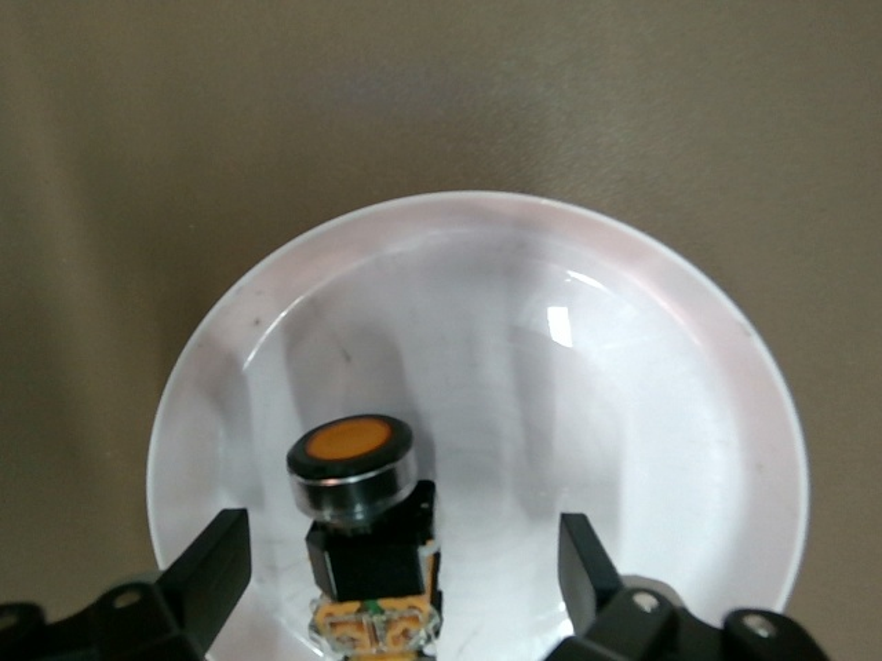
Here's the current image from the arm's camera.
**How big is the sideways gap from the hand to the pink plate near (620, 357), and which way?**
6 cm to the right

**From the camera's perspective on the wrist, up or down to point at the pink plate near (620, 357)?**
up

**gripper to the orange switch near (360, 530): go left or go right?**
left

